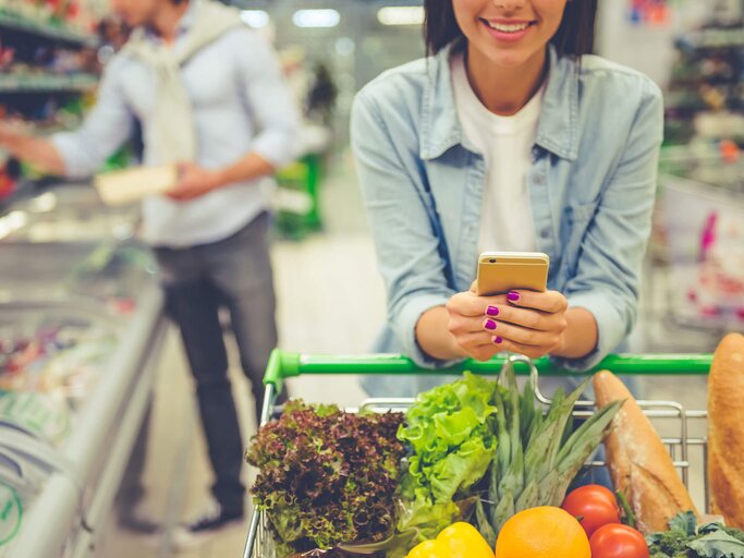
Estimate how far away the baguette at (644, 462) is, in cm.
122.4
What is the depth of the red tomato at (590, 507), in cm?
116.0
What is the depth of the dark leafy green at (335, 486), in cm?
114.6
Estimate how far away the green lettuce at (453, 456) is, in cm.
120.6
